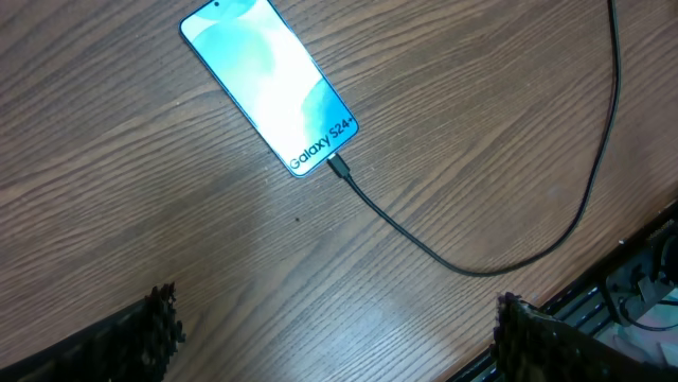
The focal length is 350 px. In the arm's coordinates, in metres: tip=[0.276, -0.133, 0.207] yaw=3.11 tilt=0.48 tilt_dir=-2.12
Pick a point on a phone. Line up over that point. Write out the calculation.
Phone: at (238, 35)
Going straight down, the gripper lands at: (276, 217)
Gap right in the picture ≈ -0.033 m
Gap up in the picture ≈ 0.152 m
Picture right, in the arm's axes = (cos(yaw), sin(yaw)) = (cos(3.11), sin(3.11)) = (-1.000, 0.032)
Picture up, in the arm's axes = (-sin(yaw), cos(yaw)) = (-0.032, -1.000)
Move = gap right × picture right + gap up × picture up = -0.033 × (-1.000, 0.032) + 0.152 × (-0.032, -1.000) = (0.028, -0.153) m
Goal = tip + move = (0.276, -0.133) + (0.028, -0.153) = (0.304, -0.286) m
Length of the move = √(0.028² + (-0.153)²) = 0.156 m
Lined up already (within 0.02 m)? 0.156 ≥ 0.02, so no
